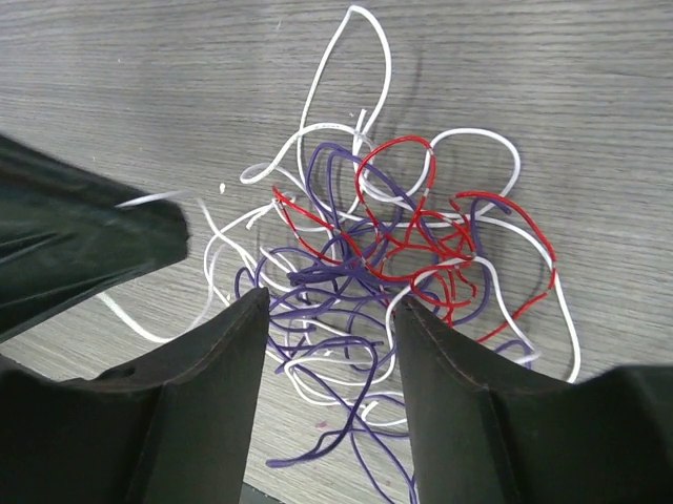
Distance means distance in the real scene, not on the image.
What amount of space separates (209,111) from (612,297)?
0.198 metres

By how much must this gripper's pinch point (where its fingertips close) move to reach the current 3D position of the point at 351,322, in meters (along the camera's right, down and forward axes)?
(0.010, 0.017, 0.054)

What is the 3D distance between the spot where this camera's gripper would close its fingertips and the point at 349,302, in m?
0.052

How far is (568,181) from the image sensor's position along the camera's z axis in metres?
0.149

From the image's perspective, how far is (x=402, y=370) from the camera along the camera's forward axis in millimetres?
134

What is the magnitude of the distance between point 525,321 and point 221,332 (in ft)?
0.407

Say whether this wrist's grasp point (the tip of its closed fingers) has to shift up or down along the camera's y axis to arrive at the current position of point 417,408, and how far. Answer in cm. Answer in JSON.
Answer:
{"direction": "down", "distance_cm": 2.4}

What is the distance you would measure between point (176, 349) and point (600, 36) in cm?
16.1

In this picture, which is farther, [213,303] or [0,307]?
[213,303]

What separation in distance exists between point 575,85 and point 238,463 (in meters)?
0.161

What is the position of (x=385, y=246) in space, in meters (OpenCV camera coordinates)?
(0.021, -0.002, 0.182)

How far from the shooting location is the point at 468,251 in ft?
0.556

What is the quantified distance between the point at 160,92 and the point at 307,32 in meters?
0.094

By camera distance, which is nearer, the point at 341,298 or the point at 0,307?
the point at 0,307

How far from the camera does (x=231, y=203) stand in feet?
0.714

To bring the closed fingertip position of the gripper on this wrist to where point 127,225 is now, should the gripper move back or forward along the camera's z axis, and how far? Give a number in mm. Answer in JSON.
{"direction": "back", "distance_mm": 22}

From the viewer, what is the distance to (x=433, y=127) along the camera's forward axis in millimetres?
165

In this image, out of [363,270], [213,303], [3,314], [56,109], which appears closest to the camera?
[3,314]

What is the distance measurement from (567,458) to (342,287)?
151 mm

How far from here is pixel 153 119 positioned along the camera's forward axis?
227mm

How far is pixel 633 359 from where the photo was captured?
15.3 centimetres

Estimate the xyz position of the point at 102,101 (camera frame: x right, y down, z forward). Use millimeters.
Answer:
(-140, -89, 241)

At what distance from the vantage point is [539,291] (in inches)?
6.37

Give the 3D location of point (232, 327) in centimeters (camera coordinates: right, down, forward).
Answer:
(-2.7, 1.9, 10.5)

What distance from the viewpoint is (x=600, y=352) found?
157 mm

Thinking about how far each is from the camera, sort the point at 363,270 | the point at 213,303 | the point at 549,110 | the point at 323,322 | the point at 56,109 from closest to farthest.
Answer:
the point at 549,110, the point at 363,270, the point at 323,322, the point at 213,303, the point at 56,109
